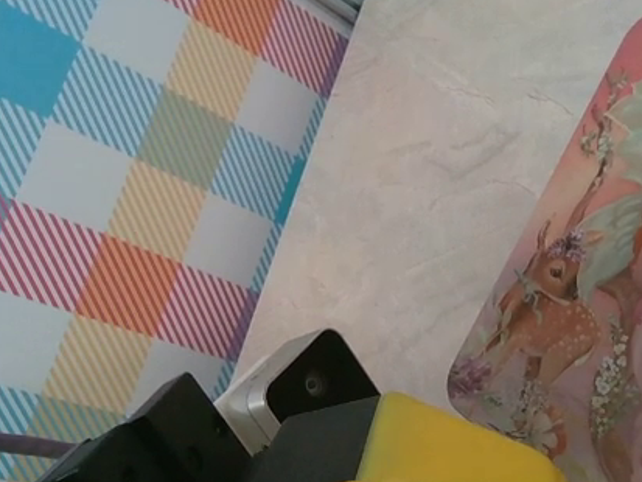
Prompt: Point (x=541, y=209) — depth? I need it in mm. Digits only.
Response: 244

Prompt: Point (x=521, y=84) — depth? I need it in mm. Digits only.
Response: 428

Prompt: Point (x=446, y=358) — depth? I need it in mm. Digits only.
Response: 385

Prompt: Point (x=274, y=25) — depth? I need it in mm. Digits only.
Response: 767

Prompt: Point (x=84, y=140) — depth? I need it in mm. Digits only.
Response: 657

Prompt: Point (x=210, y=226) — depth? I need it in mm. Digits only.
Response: 719

